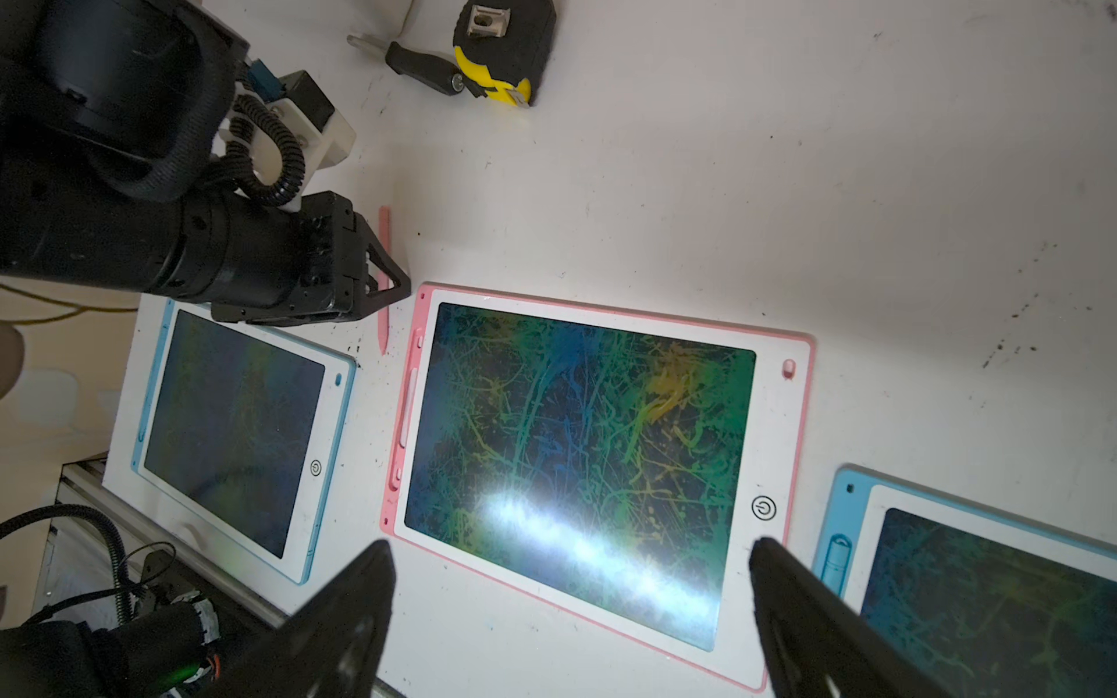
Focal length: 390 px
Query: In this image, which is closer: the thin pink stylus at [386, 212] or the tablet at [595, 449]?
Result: the tablet
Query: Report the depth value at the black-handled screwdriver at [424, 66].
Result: 31.1 centimetres
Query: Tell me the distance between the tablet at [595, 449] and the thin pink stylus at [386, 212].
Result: 25.5 centimetres
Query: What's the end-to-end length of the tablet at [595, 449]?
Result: 28.0 centimetres
